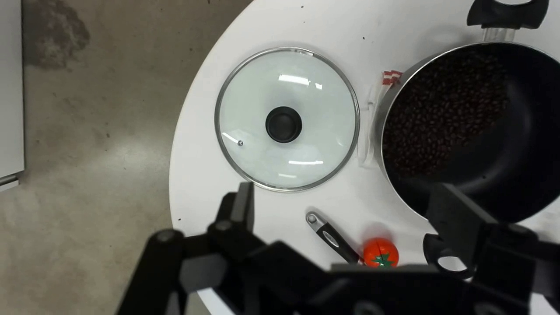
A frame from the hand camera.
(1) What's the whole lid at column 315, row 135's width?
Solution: 25.0 centimeters
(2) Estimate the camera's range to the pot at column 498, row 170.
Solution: 48.9 centimeters
